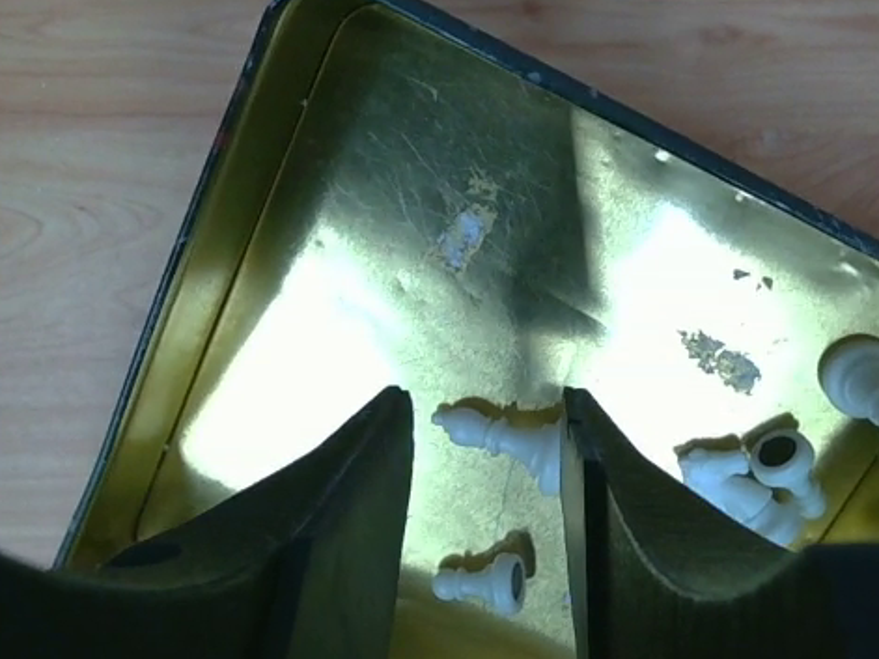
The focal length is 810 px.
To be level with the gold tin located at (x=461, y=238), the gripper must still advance 0.058 m.
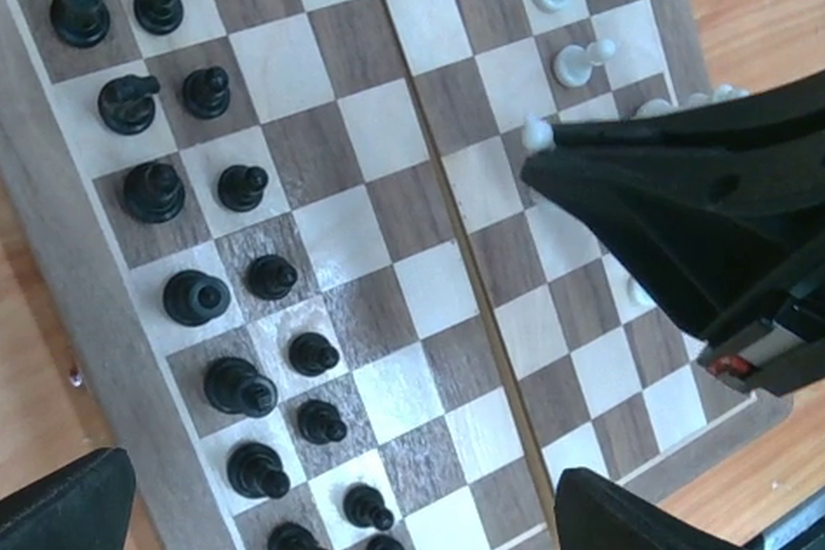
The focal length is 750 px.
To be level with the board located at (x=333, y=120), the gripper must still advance 0.159 m.
